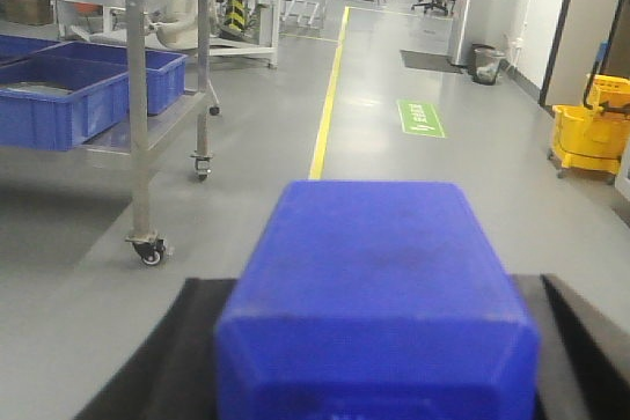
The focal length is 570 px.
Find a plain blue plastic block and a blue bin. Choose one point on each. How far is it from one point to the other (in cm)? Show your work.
Plain blue plastic block: at (376, 333), depth ≈ 7.2 cm
Blue bin: at (37, 120), depth ≈ 152.8 cm
Gap across the image ≈ 87.9 cm
Depth gap = 152.8 − 7.2 = 145.6 cm
Straight-line distance = √(gap across the image² + depth gap²) = √(87.9² + 145.6²) = 170.1 cm
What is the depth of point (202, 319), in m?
0.089
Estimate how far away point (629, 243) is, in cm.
249.9
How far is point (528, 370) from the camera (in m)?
0.072
